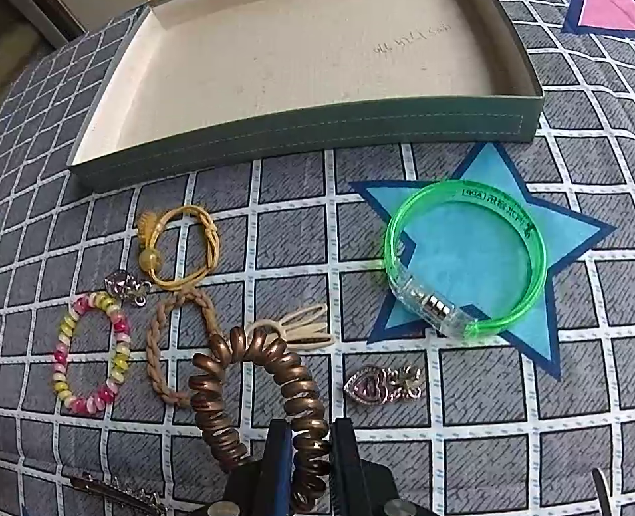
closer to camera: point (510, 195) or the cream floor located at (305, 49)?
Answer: The nearer to the camera, of point (510, 195) and the cream floor located at (305, 49), is point (510, 195).
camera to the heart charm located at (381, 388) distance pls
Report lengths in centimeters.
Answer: The distance from the camera to the heart charm located at (381, 388) is 16.6 centimeters.
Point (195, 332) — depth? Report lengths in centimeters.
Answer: The range from the camera to point (195, 332) is 20.2 centimeters.
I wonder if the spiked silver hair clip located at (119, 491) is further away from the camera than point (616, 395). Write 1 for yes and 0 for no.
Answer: 1
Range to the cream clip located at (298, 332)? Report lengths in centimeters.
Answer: The z-distance from the camera to the cream clip located at (298, 332) is 18.7 centimeters.
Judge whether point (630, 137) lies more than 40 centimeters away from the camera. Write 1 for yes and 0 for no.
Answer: 0
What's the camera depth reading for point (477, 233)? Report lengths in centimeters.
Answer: The scene depth at point (477, 233) is 19.0 centimeters.
